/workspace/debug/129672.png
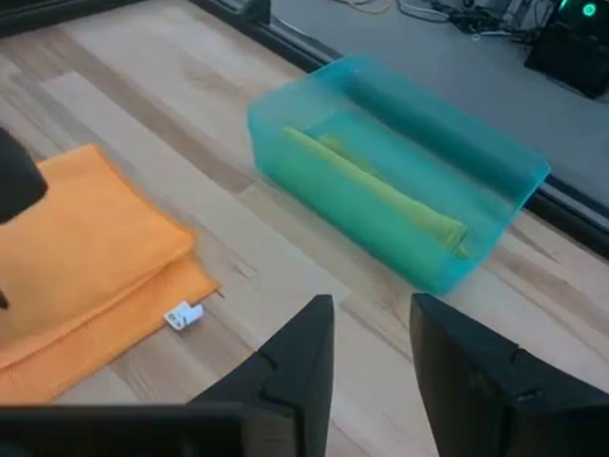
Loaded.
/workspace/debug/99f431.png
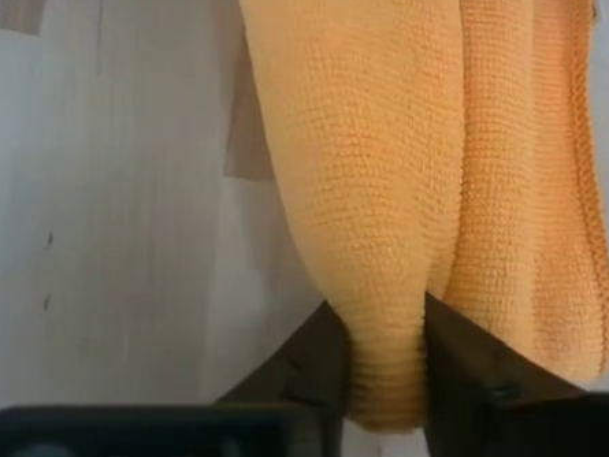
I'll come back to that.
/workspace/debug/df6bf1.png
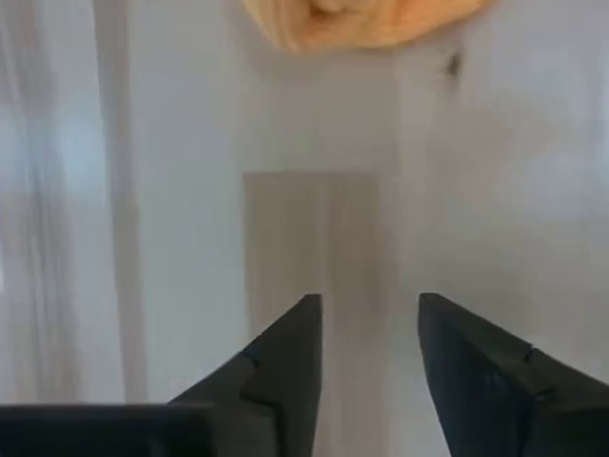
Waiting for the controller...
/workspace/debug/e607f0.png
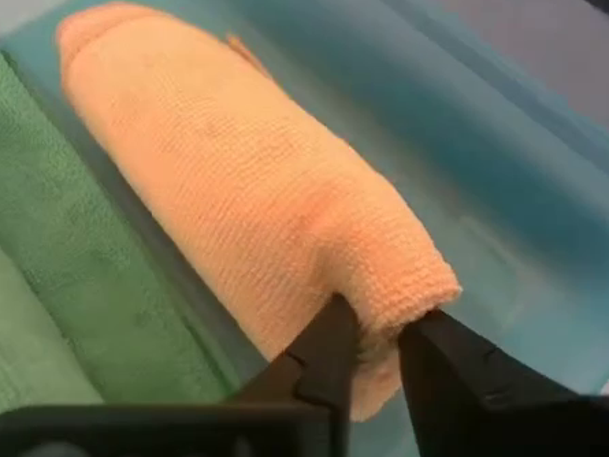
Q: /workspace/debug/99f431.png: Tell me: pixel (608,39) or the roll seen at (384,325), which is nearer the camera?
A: the roll seen at (384,325)
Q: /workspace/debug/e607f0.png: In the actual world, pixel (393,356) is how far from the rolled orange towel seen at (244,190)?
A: 5.8 cm
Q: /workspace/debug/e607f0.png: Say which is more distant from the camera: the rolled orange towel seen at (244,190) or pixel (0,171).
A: pixel (0,171)
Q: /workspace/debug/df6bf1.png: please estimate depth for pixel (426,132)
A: 11.5 cm
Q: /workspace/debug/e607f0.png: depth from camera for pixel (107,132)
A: 14.7 cm
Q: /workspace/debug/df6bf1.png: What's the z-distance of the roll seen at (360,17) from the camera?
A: 10.9 cm
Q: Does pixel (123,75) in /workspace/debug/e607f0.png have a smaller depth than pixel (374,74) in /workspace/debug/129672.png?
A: yes
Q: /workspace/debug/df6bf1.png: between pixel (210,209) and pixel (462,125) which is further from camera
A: pixel (210,209)
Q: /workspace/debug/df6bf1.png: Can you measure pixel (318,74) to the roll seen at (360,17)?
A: 1.9 cm
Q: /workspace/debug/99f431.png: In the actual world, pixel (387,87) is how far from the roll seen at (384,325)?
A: 5.2 cm
